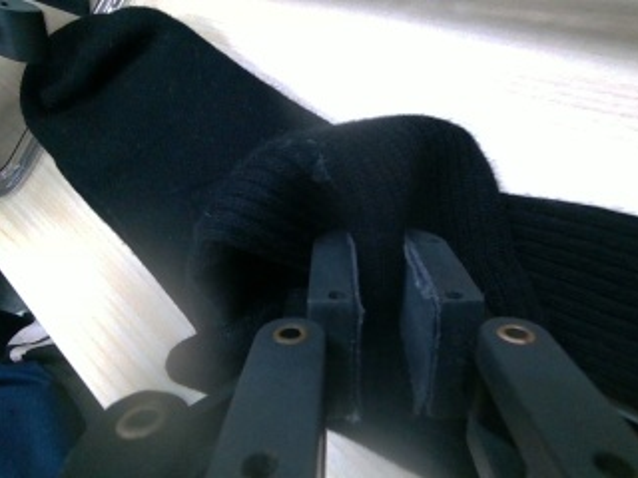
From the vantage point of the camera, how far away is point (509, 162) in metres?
0.112

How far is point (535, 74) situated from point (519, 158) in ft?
0.081

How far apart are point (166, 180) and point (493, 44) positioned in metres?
0.125

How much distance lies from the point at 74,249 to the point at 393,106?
15.8 centimetres

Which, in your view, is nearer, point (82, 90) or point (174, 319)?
point (174, 319)

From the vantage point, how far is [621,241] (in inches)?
3.62

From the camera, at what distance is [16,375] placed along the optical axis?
0.296 m

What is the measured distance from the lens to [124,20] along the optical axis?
0.200 meters

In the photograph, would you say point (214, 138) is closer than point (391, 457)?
No

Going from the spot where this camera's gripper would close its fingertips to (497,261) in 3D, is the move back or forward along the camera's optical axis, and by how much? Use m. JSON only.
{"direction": "back", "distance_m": 0.024}

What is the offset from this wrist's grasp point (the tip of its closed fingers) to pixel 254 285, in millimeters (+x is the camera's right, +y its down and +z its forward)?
(-31, 6, 3)

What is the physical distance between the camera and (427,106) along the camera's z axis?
0.130 meters

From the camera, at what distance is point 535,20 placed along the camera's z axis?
0.391 ft

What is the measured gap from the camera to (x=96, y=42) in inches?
7.91

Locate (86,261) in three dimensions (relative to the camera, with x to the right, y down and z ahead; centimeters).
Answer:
(-10.3, 1.0, 19.6)

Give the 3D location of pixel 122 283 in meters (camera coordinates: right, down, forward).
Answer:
(-0.080, 0.018, 0.180)

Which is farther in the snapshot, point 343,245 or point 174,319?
point 174,319

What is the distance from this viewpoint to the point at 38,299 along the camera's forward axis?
20.6 centimetres

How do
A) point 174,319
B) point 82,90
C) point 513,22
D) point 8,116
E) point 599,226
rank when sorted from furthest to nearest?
point 8,116 > point 82,90 > point 174,319 > point 513,22 > point 599,226

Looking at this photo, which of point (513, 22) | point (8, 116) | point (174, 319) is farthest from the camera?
point (8, 116)

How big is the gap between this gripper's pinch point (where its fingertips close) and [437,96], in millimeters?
57

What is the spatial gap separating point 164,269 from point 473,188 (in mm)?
117

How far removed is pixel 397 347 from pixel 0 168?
0.874 ft

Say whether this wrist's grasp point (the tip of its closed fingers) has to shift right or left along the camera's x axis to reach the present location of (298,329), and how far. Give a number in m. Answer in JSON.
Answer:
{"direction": "left", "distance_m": 0.017}

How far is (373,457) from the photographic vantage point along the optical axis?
0.321 ft

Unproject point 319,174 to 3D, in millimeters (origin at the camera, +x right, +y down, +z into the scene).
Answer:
(0, -14, 96)

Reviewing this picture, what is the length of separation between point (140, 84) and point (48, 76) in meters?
0.055
